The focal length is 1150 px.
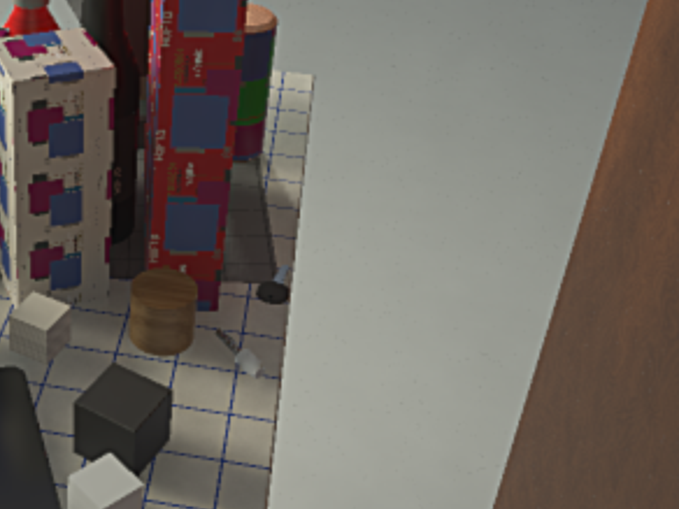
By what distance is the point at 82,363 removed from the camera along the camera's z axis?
30.92 inches

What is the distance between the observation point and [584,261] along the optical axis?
1252 millimetres

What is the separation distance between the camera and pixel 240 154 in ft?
3.33

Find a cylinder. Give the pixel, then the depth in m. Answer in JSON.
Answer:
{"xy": [163, 312], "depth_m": 0.781}

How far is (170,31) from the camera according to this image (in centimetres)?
71.1

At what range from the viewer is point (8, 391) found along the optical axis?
740mm

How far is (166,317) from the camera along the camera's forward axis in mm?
784
